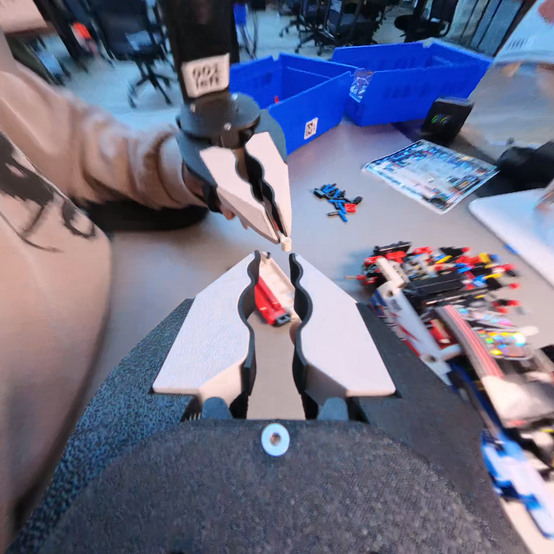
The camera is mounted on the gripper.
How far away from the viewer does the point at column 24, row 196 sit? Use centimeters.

roughly 20.7 cm

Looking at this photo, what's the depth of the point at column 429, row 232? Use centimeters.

roughly 33.6 cm

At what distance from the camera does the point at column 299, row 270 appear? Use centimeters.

roughly 11.5 cm

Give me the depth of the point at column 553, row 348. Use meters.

roughly 0.172 m

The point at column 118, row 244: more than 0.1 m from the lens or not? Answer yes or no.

yes

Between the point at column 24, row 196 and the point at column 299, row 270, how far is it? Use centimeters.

roughly 26.3 cm

